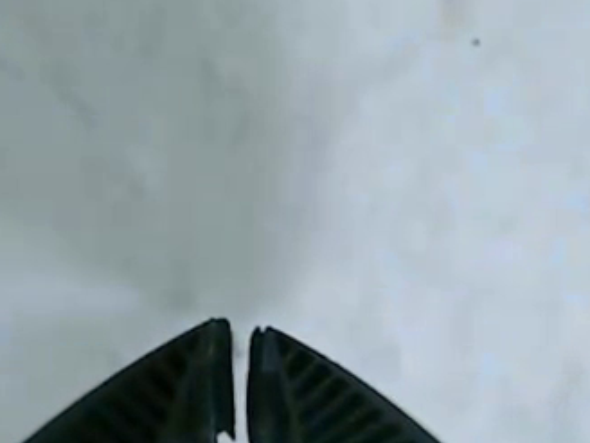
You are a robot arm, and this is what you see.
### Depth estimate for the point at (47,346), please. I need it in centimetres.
From where the picture was taken, the point at (47,346) is about 14.1cm away.

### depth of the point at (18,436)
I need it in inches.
In this image, the depth of the point at (18,436) is roughly 5.9in.

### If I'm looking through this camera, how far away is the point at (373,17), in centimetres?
From the viewpoint of this photo, the point at (373,17) is 11.7cm away.

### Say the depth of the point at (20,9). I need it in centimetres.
In camera coordinates, the point at (20,9) has a depth of 11.7cm.

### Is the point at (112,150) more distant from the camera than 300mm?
no

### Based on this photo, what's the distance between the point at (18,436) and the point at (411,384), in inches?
Measured point to point, the point at (18,436) and the point at (411,384) are 2.9in apart.

